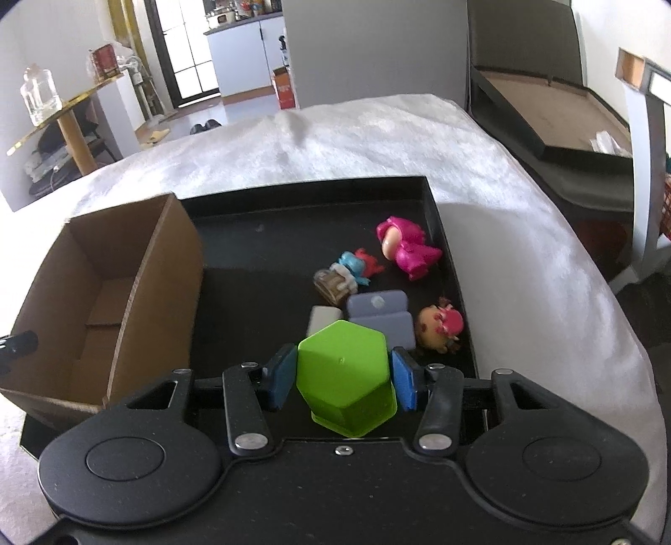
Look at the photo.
[request] Find the depth of the green block @ x=346, y=377. In m, please. Tell me briefly.
[reply] Its depth is about 0.121 metres.
[request] So is the spot at pixel x=152, y=190 further from the camera than 0.7 metres, would you say?
[reply] no
[request] Depth reading at the spot at pixel x=262, y=311? In m, please. Tell me briefly.
[reply] I'd estimate 0.262 metres.
